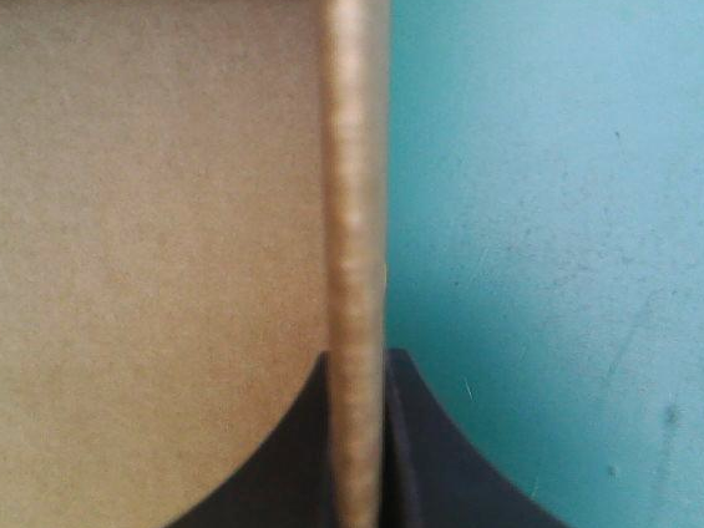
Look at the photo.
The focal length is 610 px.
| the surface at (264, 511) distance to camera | 7 centimeters |
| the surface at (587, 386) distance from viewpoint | 31 centimeters |
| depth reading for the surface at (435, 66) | 38 centimeters |
